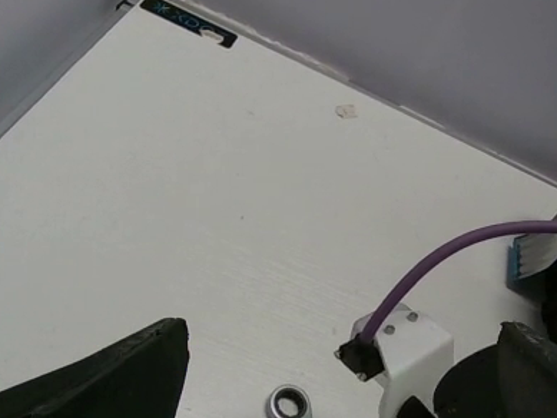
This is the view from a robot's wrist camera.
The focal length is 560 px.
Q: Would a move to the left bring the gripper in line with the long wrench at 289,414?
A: Yes
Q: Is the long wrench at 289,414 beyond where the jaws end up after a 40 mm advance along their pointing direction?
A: Yes
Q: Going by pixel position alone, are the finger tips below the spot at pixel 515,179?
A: Yes
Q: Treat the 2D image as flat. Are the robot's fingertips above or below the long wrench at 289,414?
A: Above
